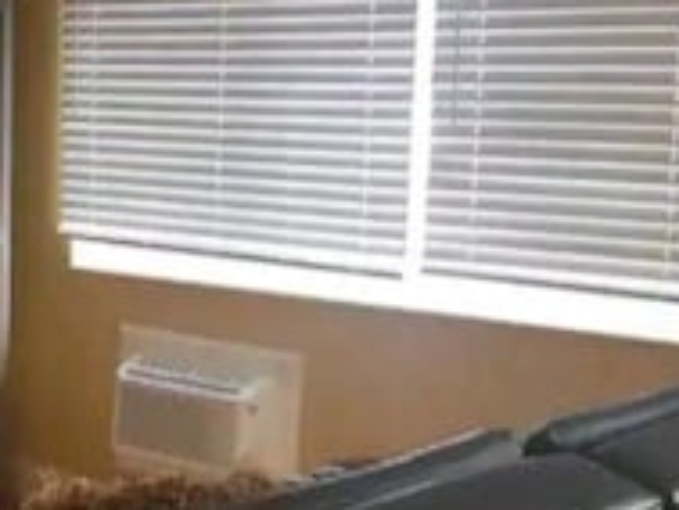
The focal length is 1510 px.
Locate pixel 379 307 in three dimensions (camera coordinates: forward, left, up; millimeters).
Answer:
(3836, -92, -130)

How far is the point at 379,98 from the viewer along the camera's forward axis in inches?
149

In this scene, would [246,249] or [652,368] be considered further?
[246,249]

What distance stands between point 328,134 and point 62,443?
4.37 ft

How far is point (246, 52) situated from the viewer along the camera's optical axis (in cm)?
402

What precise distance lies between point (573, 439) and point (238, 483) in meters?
0.45

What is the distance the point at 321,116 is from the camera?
3.90 metres

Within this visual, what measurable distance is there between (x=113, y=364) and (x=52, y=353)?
26cm

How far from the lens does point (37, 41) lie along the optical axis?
14.5 ft

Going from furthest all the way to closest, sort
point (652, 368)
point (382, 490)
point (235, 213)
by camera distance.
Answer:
1. point (235, 213)
2. point (652, 368)
3. point (382, 490)

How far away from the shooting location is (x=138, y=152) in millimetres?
4244

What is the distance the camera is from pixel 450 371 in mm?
3736

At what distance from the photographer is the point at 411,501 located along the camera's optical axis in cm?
160

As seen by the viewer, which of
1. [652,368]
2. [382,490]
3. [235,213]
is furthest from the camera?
[235,213]

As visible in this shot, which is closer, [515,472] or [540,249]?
[515,472]

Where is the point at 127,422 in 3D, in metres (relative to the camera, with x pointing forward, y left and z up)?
(4.19, 0.59, -0.47)

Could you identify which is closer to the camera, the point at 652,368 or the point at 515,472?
the point at 515,472

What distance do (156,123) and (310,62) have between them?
54cm

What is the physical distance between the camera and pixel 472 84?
3.65 m

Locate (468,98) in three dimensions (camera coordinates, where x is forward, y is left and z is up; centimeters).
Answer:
(366, -30, 37)

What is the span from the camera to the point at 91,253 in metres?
4.42

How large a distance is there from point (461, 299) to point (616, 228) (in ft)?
1.47

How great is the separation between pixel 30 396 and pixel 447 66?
1730 millimetres
